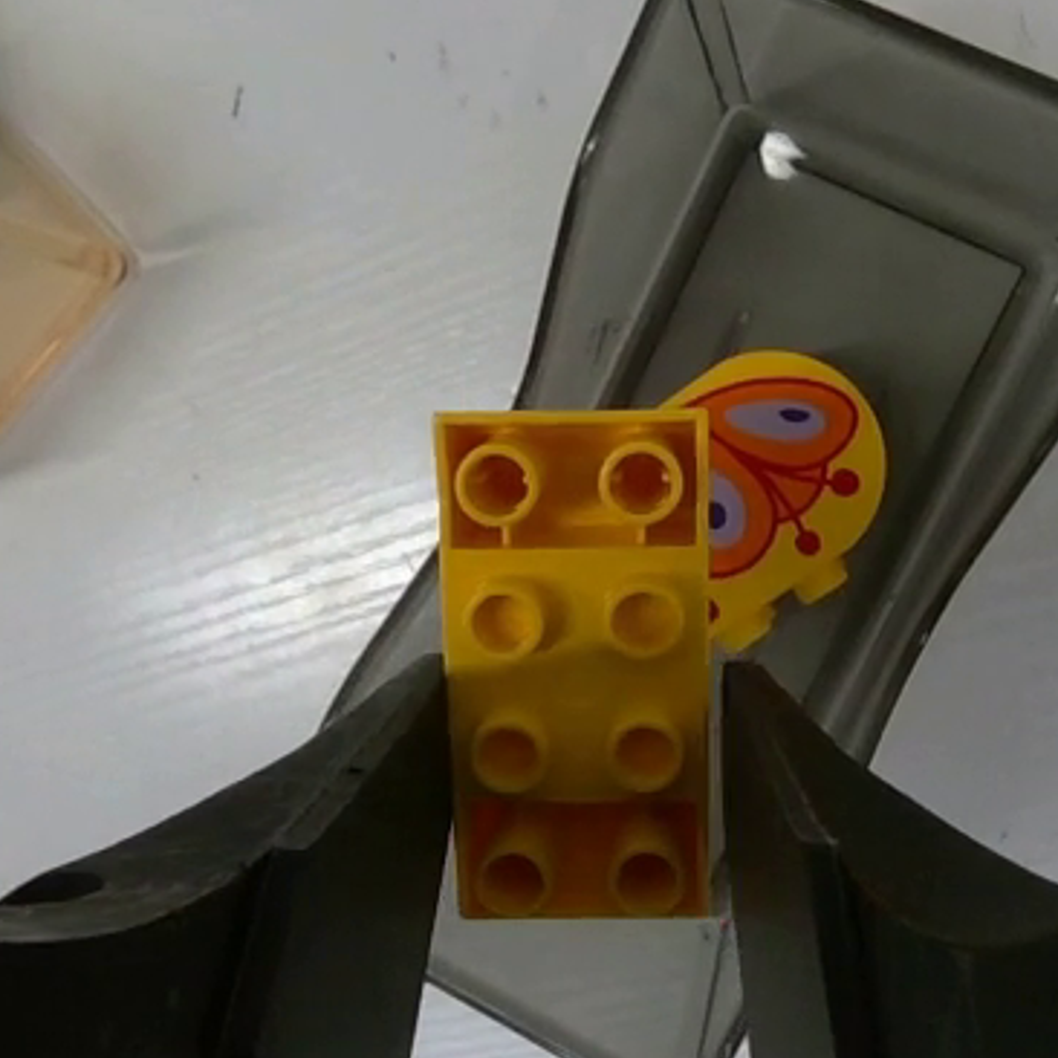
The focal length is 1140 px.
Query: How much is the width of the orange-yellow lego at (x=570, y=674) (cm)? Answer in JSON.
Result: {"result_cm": 3.1}
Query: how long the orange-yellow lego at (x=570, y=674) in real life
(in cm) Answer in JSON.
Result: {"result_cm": 6.0}
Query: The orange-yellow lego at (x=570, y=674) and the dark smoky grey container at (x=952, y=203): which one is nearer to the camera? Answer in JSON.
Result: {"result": "orange-yellow lego"}
